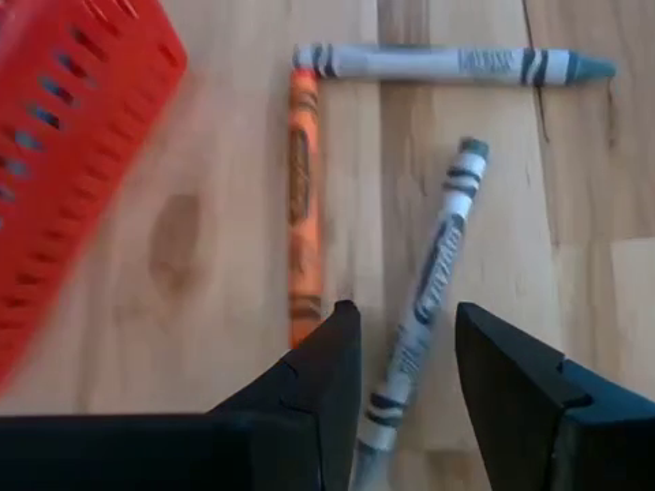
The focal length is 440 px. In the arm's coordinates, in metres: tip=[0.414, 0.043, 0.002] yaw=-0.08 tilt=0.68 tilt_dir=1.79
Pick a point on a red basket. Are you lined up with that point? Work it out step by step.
Red basket: pixel (56, 70)
Spot straight below the gripper: (416, 321)
Error right in the picture ≈ -0.079 m
Error up in the picture ≈ 0.056 m
Picture right, in the arm's axes = (cos(yaw), sin(yaw)) = (cos(-0.08), sin(-0.08)) = (0.997, -0.080)
Picture up, in the arm's axes = (-sin(yaw), cos(yaw)) = (0.080, 0.997)
Move = error right × picture right + error up × picture up = -0.079 × (0.997, -0.080) + 0.056 × (0.080, 0.997) = (-0.074, 0.062) m
Goal = tip + move = (0.414, 0.043) + (-0.074, 0.062) = (0.340, 0.105) m
Distance to move = √((-0.074)² + 0.062²) = 0.097 m
Lined up (within 0.02 m)? 0.097 ≥ 0.02, so no
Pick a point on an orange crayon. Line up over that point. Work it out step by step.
Orange crayon: pixel (304, 162)
Spot straight below the gripper: (416, 321)
Error right in the picture ≈ -0.031 m
Error up in the picture ≈ 0.046 m
Picture right, in the arm's axes = (cos(yaw), sin(yaw)) = (cos(-0.08), sin(-0.08)) = (0.997, -0.080)
Picture up, in the arm's axes = (-sin(yaw), cos(yaw)) = (0.080, 0.997)
Move = error right × picture right + error up × picture up = -0.031 × (0.997, -0.080) + 0.046 × (0.080, 0.997) = (-0.027, 0.048) m
Goal = tip + move = (0.414, 0.043) + (-0.027, 0.048) = (0.387, 0.091) m
Distance to move = √((-0.027)² + 0.048²) = 0.055 m
Lined up before the move (within 0.02 m)? 0.055 ≥ 0.02, so no
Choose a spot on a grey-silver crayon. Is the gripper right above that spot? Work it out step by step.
Grey-silver crayon: pixel (389, 397)
Spot straight below the gripper: (416, 321)
Error right in the picture ≈ -0.007 m
Error up in the picture ≈ -0.018 m
Picture right, in the arm's axes = (cos(yaw), sin(yaw)) = (cos(-0.08), sin(-0.08)) = (0.997, -0.080)
Picture up, in the arm's axes = (-sin(yaw), cos(yaw)) = (0.080, 0.997)
Move = error right × picture right + error up × picture up = -0.007 × (0.997, -0.080) + (-0.018) × (0.080, 0.997) = (-0.008, -0.017) m
Goal = tip + move = (0.414, 0.043) + (-0.008, -0.017) = (0.406, 0.026) m
Distance to move = √((-0.008)² + (-0.017)²) = 0.019 m
Lined up (within 0.02 m)? 0.019 < 0.02, so yes
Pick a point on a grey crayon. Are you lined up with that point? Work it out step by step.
Grey crayon: pixel (532, 67)
Spot straight below the gripper: (416, 321)
Error right in the picture ≈ 0.035 m
Error up in the picture ≈ 0.069 m
Picture right, in the arm's axes = (cos(yaw), sin(yaw)) = (cos(-0.08), sin(-0.08)) = (0.997, -0.080)
Picture up, in the arm's axes = (-sin(yaw), cos(yaw)) = (0.080, 0.997)
Move = error right × picture right + error up × picture up = 0.035 × (0.997, -0.080) + 0.069 × (0.080, 0.997) = (0.040, 0.066) m
Goal = tip + move = (0.414, 0.043) + (0.040, 0.066) = (0.454, 0.109) m
Distance to move = √(0.040² + 0.066²) = 0.077 m
Lined up (within 0.02 m)? 0.077 ≥ 0.02, so no
